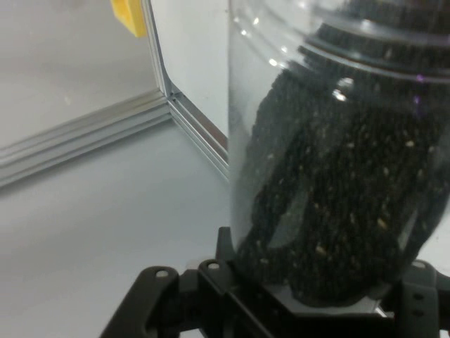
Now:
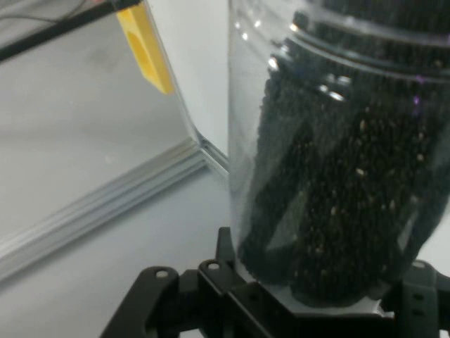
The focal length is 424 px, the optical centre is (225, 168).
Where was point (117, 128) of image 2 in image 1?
[79, 69]
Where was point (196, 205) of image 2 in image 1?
[156, 157]
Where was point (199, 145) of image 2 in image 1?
[166, 97]
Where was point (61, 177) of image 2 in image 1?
[13, 111]
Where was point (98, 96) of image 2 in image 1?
[60, 32]
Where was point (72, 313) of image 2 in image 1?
[16, 248]
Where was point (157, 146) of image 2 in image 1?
[120, 93]
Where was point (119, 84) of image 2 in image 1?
[85, 24]
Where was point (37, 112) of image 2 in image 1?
out of view
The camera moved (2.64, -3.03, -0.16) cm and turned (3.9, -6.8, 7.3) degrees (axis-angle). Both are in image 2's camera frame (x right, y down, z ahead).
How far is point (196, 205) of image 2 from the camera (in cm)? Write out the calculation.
Same point in image 1: (156, 157)
Lens distortion: small
Without the rotation = (156, 157) rotated by (-3.9, 6.8, -7.3) degrees = (208, 191)
Shift in y = 191 - 205 = -14 px
Pixels from centre = 191 - 168 = 23 px
Depth = (focal length · move down - pixels from centre · move ahead) / shift = (424 · (-3.03) - 23 · (-0.16)) / (-14) = (-1284.72 - (-3.68)) / (-14) = -1281.04 / (-14) = 91.5 cm
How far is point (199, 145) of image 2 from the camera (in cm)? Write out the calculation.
Same point in image 1: (166, 97)
Lens distortion: small
Without the rotation = (166, 97) rotated by (-3.9, 6.8, -7.3) degrees = (210, 132)
Shift in y = 132 - 145 = -13 px
Pixels from centre = 132 - 168 = -36 px
Depth = (focal length · move down - pixels from centre · move ahead) / shift = (424 · (-3.03) - (-36) · (-0.16)) / (-13) = (-1284.72 - 5.76) / (-13) = -1290.48 / (-13) = 99.3 cm
